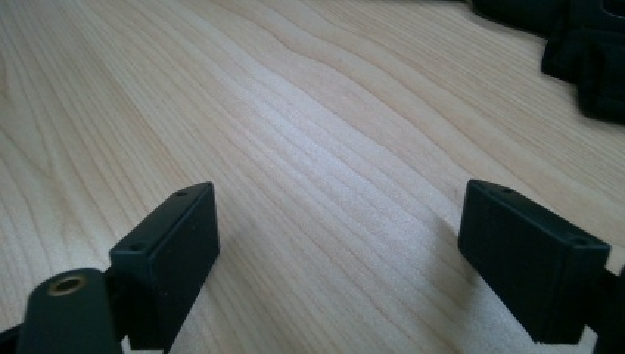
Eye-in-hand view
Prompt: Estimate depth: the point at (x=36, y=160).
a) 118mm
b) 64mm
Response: a

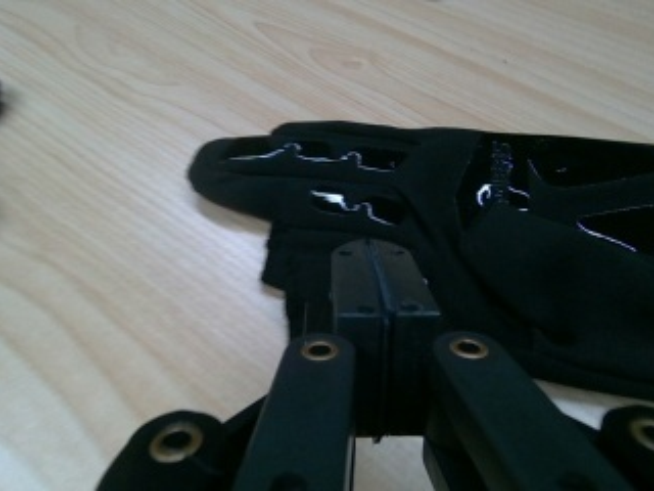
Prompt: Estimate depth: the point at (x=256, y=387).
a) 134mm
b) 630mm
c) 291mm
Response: a

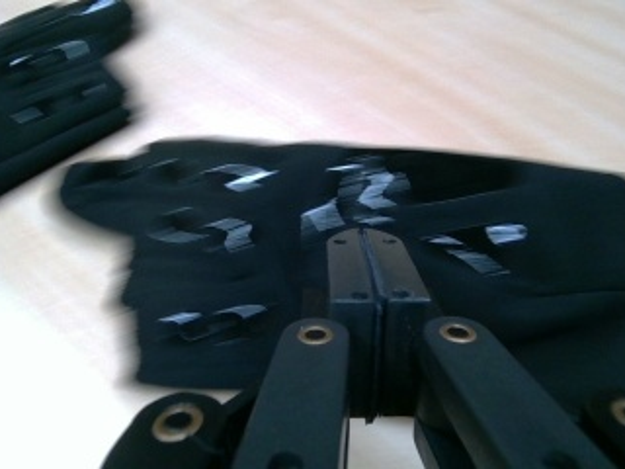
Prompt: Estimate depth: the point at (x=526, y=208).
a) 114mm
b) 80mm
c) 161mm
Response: c

